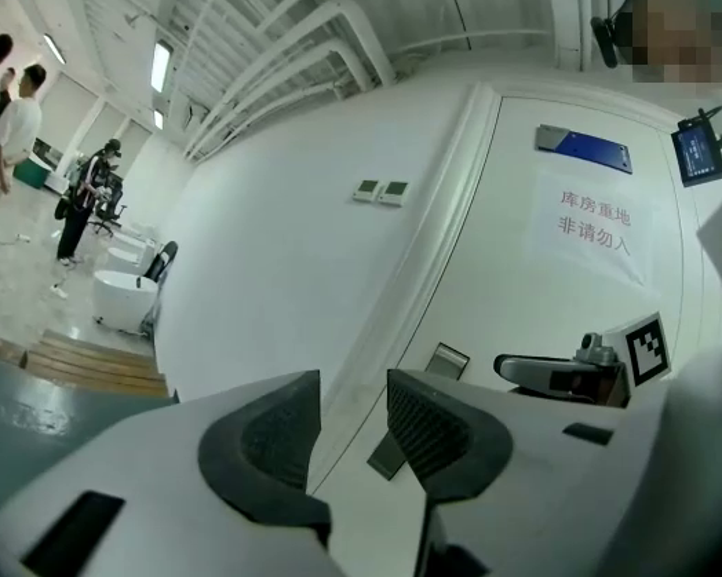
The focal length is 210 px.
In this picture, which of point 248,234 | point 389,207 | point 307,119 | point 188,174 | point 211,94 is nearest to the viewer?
point 389,207

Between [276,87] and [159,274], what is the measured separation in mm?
2449

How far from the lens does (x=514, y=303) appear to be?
0.38 meters

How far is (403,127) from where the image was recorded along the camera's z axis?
674 millimetres

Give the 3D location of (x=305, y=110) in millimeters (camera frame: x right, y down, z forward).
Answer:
(-419, -1352, 1238)

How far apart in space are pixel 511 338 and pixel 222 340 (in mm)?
986

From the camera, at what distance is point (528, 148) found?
0.42 metres

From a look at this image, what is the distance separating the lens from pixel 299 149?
1.01 metres

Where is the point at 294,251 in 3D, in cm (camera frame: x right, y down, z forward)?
(-24.9, -13.7, 74.4)

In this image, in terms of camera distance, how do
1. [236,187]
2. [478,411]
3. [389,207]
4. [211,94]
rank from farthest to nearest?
[211,94], [236,187], [389,207], [478,411]

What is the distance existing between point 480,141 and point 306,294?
0.72m

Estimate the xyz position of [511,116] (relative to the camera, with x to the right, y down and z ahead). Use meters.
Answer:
(0.503, -0.546, 0.465)

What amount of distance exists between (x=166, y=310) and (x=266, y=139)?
169.9cm

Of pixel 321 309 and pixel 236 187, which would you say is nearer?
pixel 321 309

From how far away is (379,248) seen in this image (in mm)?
574

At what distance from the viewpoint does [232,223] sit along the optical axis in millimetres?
1124

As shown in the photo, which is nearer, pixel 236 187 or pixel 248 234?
pixel 248 234

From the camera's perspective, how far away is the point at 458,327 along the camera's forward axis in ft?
1.41

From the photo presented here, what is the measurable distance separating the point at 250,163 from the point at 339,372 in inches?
66.92

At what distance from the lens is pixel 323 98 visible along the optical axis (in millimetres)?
1179

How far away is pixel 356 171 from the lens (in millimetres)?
725

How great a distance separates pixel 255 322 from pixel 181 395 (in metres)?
0.72
